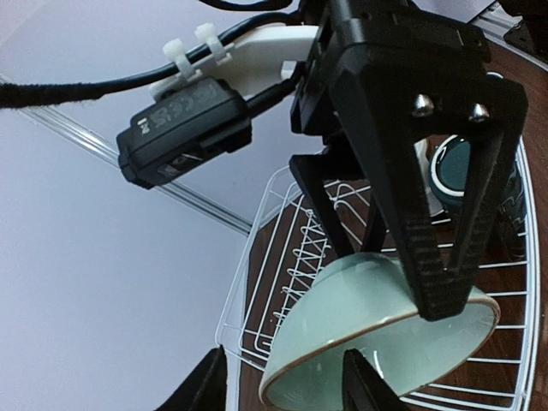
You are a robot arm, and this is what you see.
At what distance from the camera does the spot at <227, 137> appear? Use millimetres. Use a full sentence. From the viewpoint of this photo, the spot at <227, 137> is 103mm away.
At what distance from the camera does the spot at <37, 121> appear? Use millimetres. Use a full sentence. From the viewpoint of this photo, the spot at <37, 121> is 524mm away.
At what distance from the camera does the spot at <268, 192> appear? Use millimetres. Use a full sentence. From the viewpoint of this photo, the spot at <268, 192> is 714mm away.
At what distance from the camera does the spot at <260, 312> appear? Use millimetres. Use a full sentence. From the viewpoint of this photo, the spot at <260, 312> is 546mm away.
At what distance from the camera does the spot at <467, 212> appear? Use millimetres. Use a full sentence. From the viewpoint of this photo, the spot at <467, 212> is 80mm away.
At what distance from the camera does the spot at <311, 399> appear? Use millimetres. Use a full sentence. From the viewpoint of this photo, the spot at <311, 399> is 141mm away.
